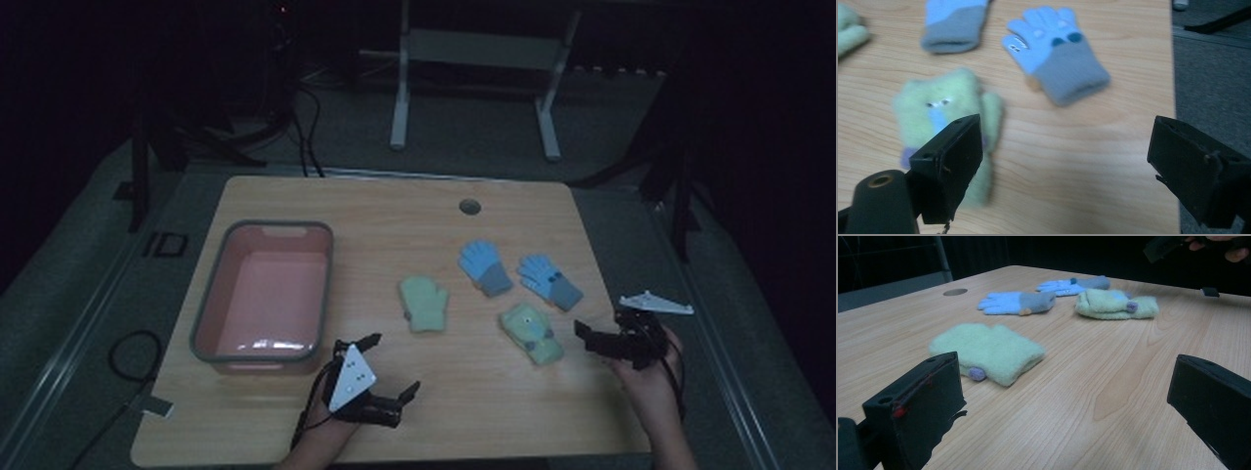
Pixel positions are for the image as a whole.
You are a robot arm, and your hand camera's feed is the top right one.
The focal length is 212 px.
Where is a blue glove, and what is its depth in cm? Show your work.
Position in the image: (1057, 46)
Endpoints: (1023, 71), (1084, 37)
Span in pixels = √((1084 − 1023)² + (71 − 37)²) = 70 px
Physical span ≈ 6.9 cm
Distance from the camera = focal length × physical span ÷ span in pixels = 212 × 6.9 ÷ 70 = 20.9 cm
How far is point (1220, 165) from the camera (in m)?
0.062
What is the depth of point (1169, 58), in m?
0.205
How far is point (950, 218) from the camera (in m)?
0.069
